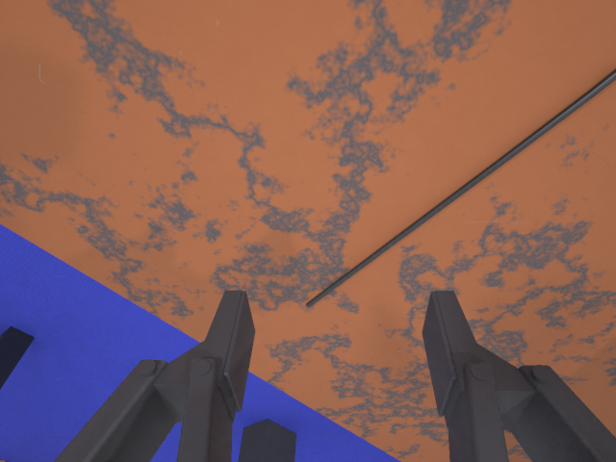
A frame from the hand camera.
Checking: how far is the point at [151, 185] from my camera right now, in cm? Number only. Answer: 24.3
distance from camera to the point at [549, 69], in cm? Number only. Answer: 19.0
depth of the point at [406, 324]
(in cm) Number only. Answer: 32.2
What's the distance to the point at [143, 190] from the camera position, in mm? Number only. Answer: 246
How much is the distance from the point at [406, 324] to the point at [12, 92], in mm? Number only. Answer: 300
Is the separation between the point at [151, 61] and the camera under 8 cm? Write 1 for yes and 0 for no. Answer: 0
